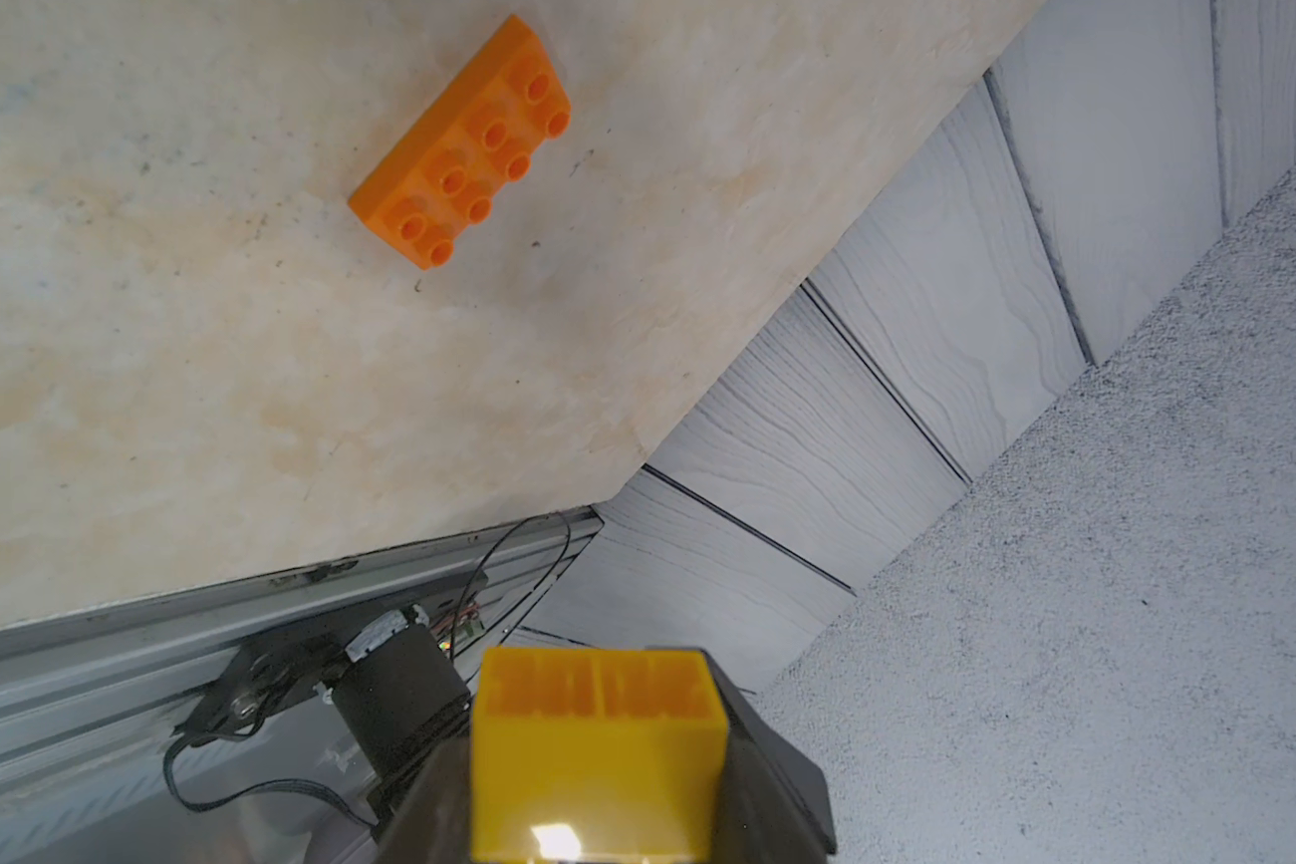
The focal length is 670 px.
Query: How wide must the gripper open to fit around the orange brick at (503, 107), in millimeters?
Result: 31 millimeters
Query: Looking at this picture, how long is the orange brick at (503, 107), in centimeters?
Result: 6.1 centimeters
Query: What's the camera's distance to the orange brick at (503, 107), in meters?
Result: 0.178 meters
